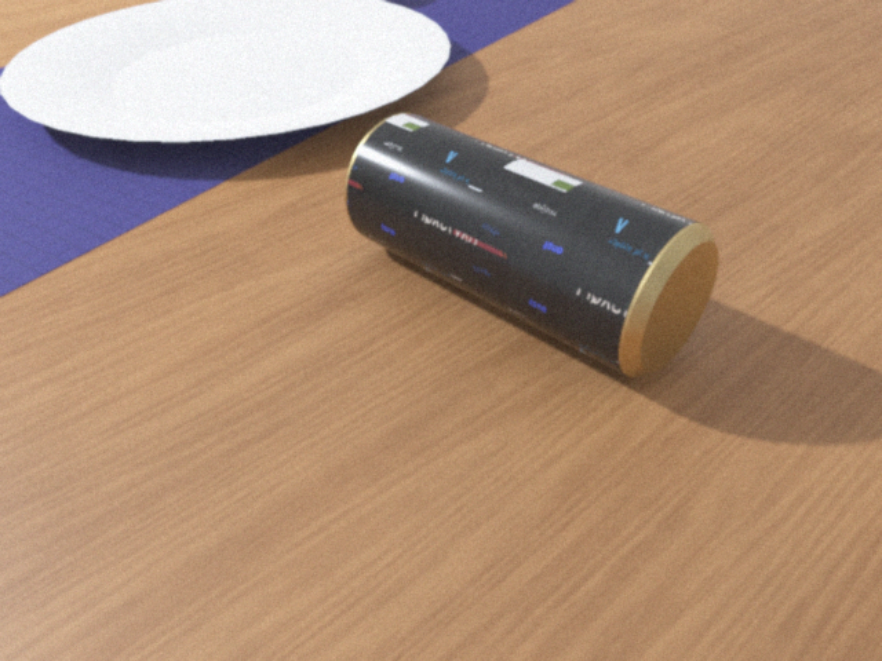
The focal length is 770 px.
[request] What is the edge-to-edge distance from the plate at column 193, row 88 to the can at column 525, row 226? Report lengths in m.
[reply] 0.076
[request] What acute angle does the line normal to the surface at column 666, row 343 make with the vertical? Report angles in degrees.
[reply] 90
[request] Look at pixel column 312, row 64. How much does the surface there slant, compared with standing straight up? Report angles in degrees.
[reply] 90
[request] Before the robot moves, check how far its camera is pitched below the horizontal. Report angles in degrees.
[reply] 38
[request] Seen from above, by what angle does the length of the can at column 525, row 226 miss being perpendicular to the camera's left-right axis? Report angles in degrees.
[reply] 46
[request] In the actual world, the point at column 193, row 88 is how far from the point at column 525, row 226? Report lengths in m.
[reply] 0.292
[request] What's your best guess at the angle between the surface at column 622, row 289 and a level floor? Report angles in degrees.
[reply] 57
